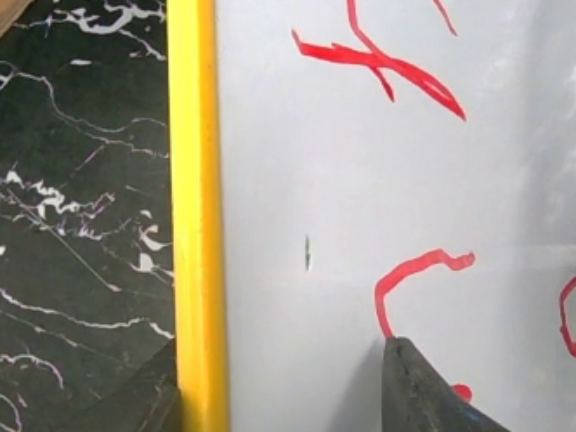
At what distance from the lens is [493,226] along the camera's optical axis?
0.630 feet

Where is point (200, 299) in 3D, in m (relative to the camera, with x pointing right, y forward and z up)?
(-0.013, 0.112, -0.013)

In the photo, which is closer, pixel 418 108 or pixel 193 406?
pixel 193 406

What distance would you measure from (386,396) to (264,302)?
0.085 feet

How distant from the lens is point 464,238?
17.9cm

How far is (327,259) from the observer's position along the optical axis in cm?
13.6

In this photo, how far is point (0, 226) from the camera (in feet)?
1.231

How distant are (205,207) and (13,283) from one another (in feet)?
0.936

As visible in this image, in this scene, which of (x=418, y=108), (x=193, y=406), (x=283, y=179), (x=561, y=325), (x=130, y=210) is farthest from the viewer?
(x=130, y=210)

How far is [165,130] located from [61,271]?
0.281ft

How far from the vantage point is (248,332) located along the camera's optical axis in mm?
118

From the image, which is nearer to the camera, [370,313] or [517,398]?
[370,313]

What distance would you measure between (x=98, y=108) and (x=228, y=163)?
277 millimetres

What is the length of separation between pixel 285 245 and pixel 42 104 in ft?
0.950

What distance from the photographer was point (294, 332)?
127mm

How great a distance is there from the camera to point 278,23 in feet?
0.441

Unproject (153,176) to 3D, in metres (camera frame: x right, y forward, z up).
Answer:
(-0.066, 0.372, 0.019)

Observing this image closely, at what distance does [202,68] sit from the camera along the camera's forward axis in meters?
0.119

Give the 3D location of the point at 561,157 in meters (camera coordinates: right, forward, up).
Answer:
(0.086, 0.235, 0.018)

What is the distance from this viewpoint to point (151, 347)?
0.358 metres

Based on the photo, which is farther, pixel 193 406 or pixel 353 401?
pixel 353 401

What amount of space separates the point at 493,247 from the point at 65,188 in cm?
24.7

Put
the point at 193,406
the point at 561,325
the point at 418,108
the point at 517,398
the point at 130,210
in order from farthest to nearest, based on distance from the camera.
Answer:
the point at 130,210 → the point at 561,325 → the point at 517,398 → the point at 418,108 → the point at 193,406
